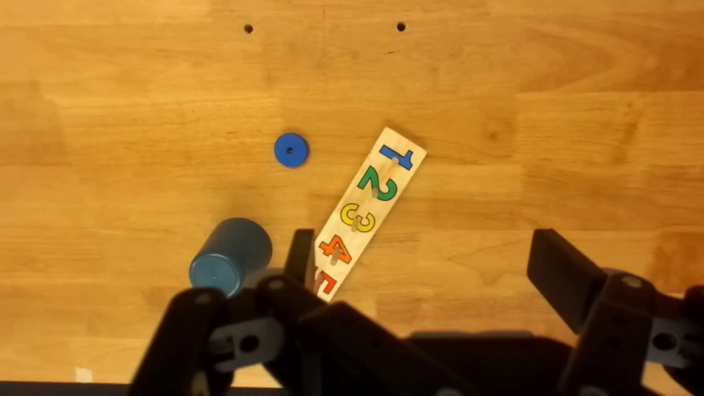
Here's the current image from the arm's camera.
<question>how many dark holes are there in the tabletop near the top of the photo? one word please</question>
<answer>two</answer>
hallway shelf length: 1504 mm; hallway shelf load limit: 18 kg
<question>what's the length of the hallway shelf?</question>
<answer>the hallway shelf is 1504 mm long.</answer>
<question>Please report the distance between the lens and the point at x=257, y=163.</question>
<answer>It's 471 mm away.</answer>
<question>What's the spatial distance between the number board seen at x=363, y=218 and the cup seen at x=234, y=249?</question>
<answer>My estimate is 148 mm.</answer>
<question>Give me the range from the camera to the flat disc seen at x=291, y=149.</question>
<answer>It's 466 mm away.</answer>
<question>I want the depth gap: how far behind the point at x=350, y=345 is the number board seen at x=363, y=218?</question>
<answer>The number board seen at x=363, y=218 is 388 mm farther back.</answer>
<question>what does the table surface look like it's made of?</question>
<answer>it looks like it's made of wood.</answer>
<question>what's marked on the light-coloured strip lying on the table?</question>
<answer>it has big colourful numbers with dark outlines on it.</answer>
